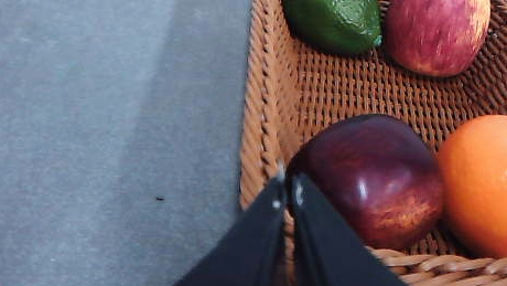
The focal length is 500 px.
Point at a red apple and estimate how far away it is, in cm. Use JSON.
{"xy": [435, 29], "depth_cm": 33.5}
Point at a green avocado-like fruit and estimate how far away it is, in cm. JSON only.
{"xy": [332, 12], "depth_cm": 34.7}
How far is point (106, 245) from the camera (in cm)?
22.9
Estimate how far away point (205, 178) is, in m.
0.272
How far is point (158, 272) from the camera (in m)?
0.223
